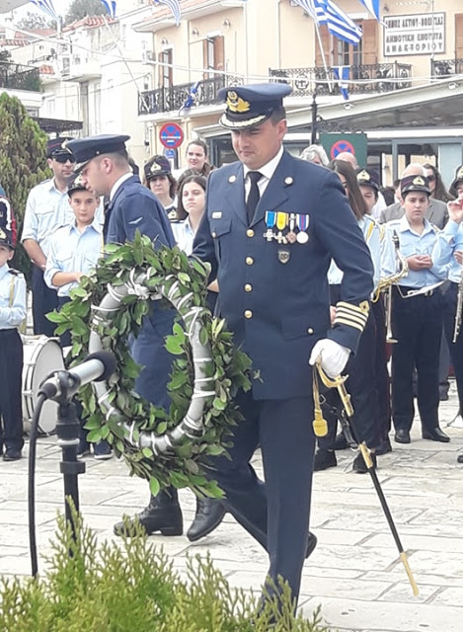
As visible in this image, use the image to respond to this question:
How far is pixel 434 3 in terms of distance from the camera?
45.4 meters

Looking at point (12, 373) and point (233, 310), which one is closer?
point (233, 310)

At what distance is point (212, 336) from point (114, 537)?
2094 mm

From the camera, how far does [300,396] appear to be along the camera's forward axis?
495 centimetres

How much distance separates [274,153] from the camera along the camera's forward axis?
5.08m

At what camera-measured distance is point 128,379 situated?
5.28 m

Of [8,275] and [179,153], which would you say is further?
[179,153]

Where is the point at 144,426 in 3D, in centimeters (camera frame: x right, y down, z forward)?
(-34, 42, 514)

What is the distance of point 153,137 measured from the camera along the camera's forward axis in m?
55.4

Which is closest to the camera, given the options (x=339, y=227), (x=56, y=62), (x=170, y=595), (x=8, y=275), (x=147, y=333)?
(x=170, y=595)

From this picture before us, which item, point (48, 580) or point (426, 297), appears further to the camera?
point (426, 297)

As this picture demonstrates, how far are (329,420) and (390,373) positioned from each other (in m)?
2.09

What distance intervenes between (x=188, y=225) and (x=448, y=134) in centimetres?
1011

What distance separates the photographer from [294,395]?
493 centimetres

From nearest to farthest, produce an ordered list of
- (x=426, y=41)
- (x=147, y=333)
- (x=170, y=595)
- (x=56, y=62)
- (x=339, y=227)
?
(x=170, y=595) → (x=339, y=227) → (x=147, y=333) → (x=426, y=41) → (x=56, y=62)

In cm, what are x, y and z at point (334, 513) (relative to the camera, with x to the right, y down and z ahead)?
(55, 106, 712)

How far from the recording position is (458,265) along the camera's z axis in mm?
9195

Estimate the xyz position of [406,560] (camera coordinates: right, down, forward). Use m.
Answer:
(0.70, 0.98, 5.33)

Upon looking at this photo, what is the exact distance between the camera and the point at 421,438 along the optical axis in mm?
9586

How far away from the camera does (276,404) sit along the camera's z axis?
4949 millimetres

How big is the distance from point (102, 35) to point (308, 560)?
57.7 metres

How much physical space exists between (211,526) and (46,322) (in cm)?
439

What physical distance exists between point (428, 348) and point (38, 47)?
210 feet
